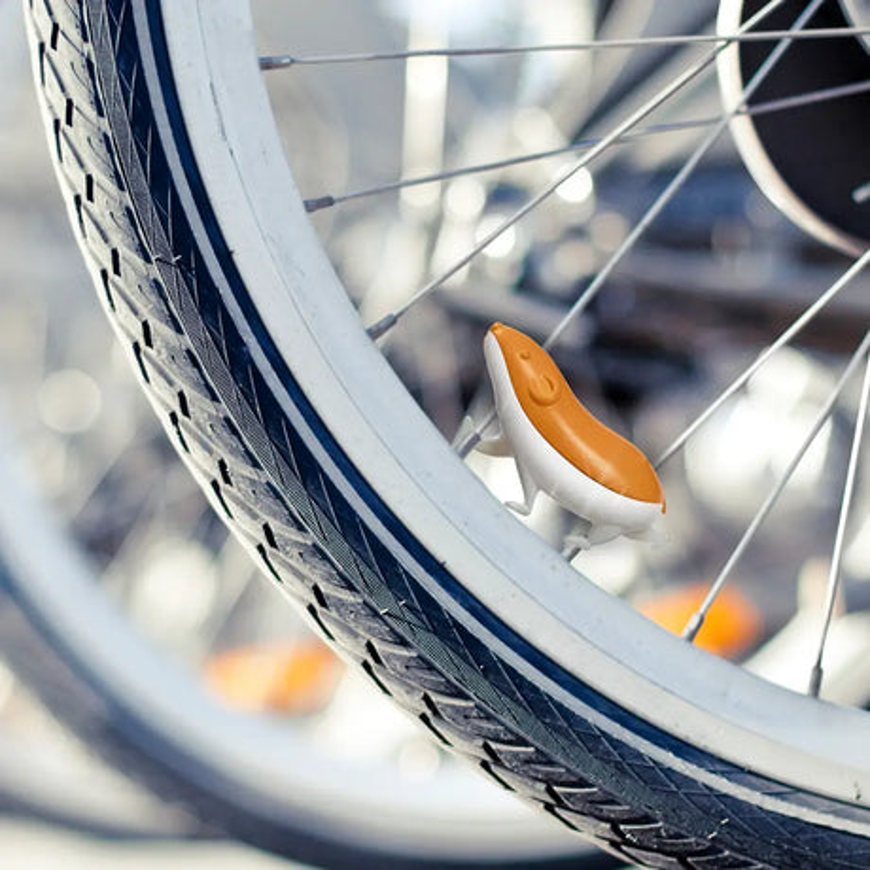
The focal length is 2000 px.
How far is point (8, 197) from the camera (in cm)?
145.4
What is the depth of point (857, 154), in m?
0.81
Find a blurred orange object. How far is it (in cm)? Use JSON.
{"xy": [277, 678], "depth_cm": 127.9}
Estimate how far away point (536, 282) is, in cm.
110.7
